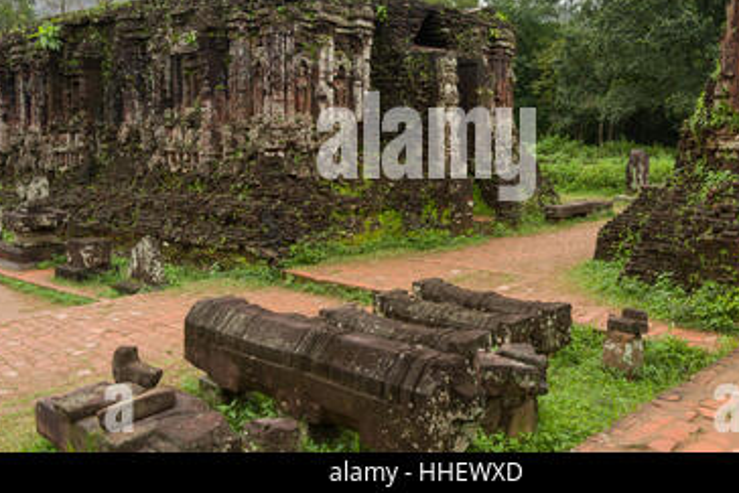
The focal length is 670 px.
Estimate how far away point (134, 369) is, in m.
4.160
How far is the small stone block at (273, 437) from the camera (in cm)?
319.5
